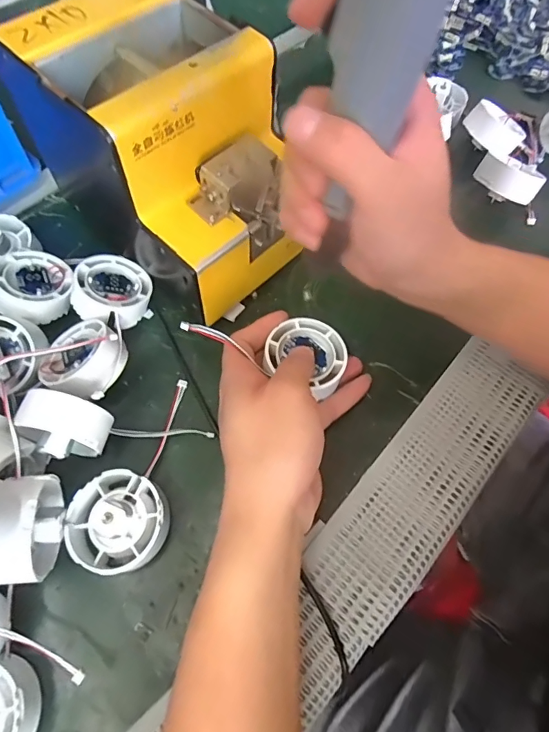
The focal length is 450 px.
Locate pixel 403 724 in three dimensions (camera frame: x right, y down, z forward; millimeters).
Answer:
(111, 305, 415)

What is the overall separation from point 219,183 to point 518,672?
43.9 cm

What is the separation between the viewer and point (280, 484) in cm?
21.9

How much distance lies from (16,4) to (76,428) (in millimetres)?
610

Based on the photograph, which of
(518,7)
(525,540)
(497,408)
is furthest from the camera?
(518,7)

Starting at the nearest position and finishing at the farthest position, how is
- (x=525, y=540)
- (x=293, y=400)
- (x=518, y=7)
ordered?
(x=293, y=400)
(x=525, y=540)
(x=518, y=7)

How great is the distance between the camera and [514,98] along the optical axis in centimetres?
48.3

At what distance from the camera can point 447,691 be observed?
42.3cm

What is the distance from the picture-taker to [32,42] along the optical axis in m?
0.249

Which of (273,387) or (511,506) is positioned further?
(511,506)

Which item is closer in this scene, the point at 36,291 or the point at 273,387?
the point at 273,387

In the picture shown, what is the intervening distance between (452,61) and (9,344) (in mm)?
540

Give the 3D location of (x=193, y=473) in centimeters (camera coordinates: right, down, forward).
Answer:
(-5.3, 6.9, 30.1)

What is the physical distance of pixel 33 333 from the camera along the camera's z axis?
0.316 m

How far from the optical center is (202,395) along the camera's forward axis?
0.322m

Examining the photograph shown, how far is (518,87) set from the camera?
1.573 feet

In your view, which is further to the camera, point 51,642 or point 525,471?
point 525,471

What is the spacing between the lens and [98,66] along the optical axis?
0.276 m

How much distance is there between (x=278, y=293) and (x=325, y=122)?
0.619ft

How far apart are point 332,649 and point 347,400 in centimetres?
14.1

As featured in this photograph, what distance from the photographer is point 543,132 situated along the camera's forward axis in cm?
43.2

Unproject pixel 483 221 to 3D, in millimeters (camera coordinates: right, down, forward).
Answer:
(226, -157, 477)

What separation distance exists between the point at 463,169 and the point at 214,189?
0.304 m
